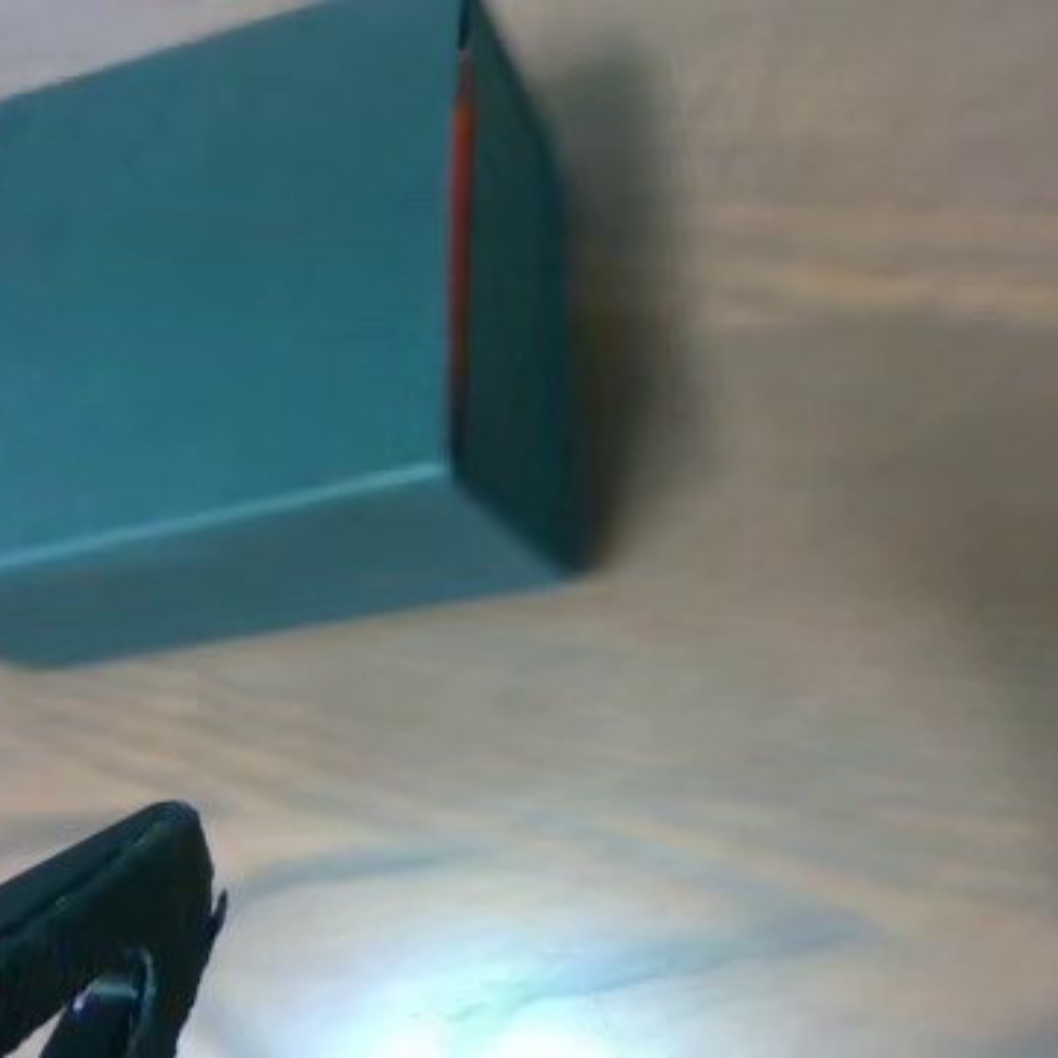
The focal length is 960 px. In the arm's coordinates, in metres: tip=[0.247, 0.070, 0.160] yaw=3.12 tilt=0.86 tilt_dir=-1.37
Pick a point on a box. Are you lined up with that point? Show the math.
Box: at (168, 351)
Spot straight below the gripper: (819, 908)
Error right in the picture ≈ -0.155 m
Error up in the picture ≈ 0.136 m
Picture right, in the arm's axes = (cos(yaw), sin(yaw)) = (cos(3.12), sin(3.12)) = (-1.000, 0.022)
Picture up, in the arm's axes = (-sin(yaw), cos(yaw)) = (-0.022, -1.000)
Move = error right × picture right + error up × picture up = -0.155 × (-1.000, 0.022) + 0.136 × (-0.022, -1.000) = (0.152, -0.139) m
New position = tip + move = (0.247, 0.070) + (0.152, -0.139) = (0.399, -0.069) m
Distance to move = √(0.152² + (-0.139)²) = 0.206 m
Lined up (within 0.02 m)? 0.206 ≥ 0.02, so no
